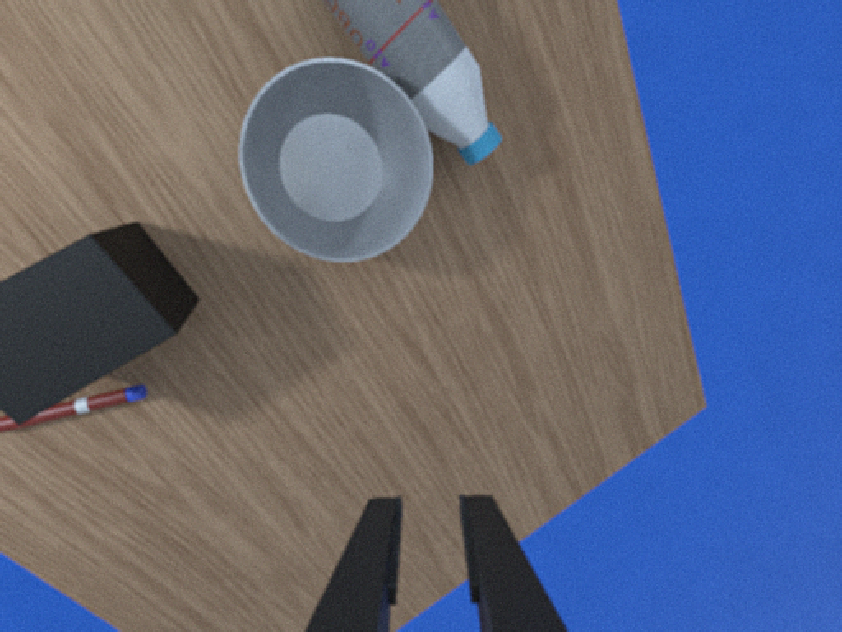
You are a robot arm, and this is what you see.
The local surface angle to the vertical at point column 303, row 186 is 90°.
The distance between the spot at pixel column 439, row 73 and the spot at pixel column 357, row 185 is 9.3 cm.
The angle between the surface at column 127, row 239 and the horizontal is 90°.
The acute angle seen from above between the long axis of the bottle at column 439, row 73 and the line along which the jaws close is 50°.
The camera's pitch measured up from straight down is 25°.
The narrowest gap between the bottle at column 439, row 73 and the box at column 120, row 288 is 18.0 cm.
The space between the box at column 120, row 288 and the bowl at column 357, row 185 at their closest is 7.2 cm.
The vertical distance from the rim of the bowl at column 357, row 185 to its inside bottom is 5.3 cm.
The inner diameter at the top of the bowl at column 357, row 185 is 11.1 cm.
